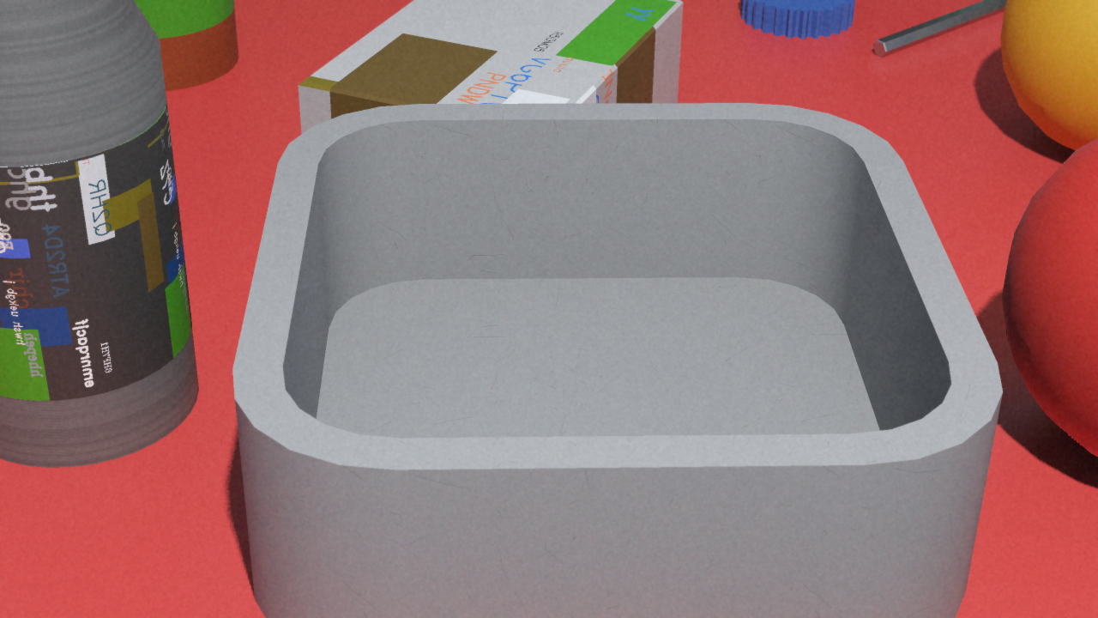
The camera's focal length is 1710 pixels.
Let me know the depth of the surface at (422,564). It's 25.8 cm away.
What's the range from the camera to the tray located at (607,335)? Estimated at 35.0 cm.
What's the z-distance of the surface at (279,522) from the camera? Maybe 26.3 cm.
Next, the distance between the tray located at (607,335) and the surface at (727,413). Roughly 3.5 cm in a straight line.
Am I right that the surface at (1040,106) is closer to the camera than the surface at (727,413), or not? no
